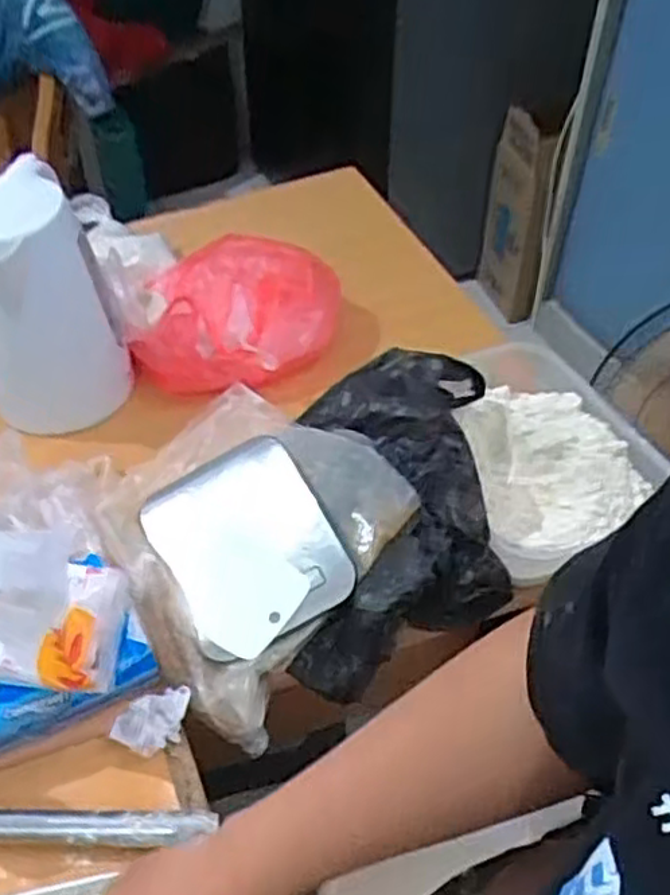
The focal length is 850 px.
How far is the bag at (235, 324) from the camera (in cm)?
89.3
